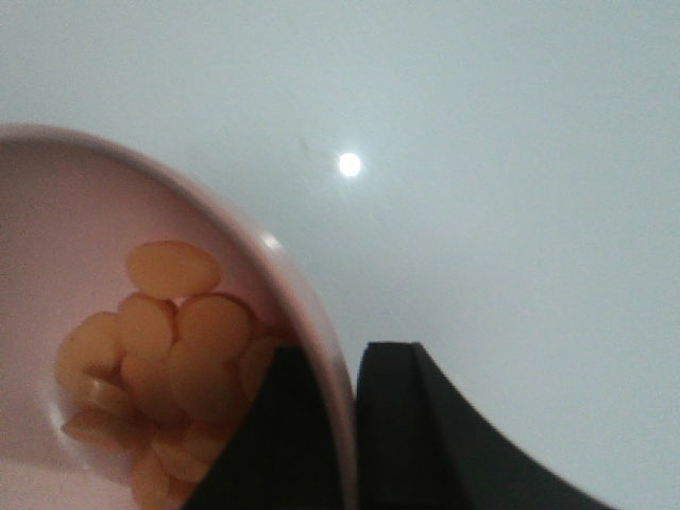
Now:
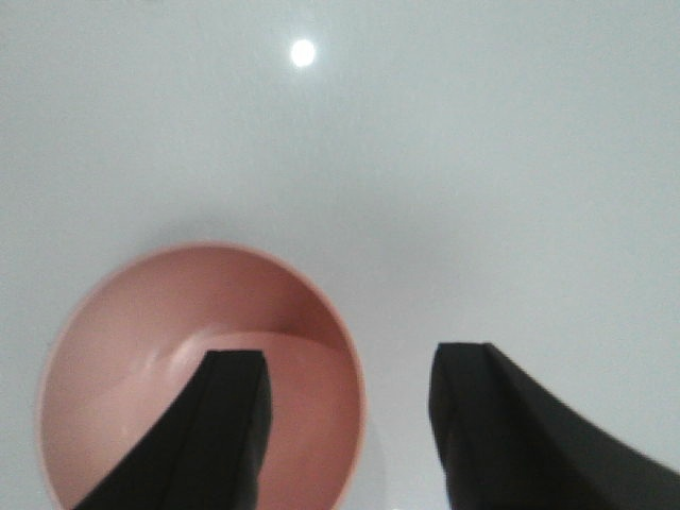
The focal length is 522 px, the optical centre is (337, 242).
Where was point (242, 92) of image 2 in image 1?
[407, 223]
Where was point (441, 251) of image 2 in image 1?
[612, 391]
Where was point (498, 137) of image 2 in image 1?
[661, 278]
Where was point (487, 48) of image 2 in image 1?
[642, 192]
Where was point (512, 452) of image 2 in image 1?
on the gripper
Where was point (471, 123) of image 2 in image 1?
[632, 263]
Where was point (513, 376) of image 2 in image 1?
on the gripper
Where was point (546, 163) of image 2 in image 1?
out of view
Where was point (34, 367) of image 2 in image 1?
hidden
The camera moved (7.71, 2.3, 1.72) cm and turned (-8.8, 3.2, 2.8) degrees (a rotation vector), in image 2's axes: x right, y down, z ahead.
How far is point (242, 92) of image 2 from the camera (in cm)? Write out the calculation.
In image 1: (407, 223)
Lens distortion: small
Without the rotation = (407, 223) rotated by (8.8, -3.2, -2.8) degrees = (375, 139)
Shift in x = 375 - 242 = 133 px
Pixels from centre = 375 - 337 = 38 px
Depth = (focal length · move right - pixels from centre · move ahead) / shift = (522 · 7.71 - 38 · 1.72) / 133 = (4024.62 - 65.36) / 133 = 3959.26 / 133 = 29.8 cm
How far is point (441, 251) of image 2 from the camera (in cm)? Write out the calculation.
In image 1: (612, 391)
Lens distortion: small
Without the rotation = (612, 391) rotated by (8.8, -3.2, -2.8) degrees = (573, 293)
Shift in x = 573 - 441 = 132 px
Pixels from centre = 573 - 337 = 236 px
Depth = (focal length · move right - pixels from centre · move ahead) / shift = (522 · 7.71 - 236 · 1.72) / 132 = (4024.62 - 405.92) / 132 = 3618.7 / 132 = 27.4 cm
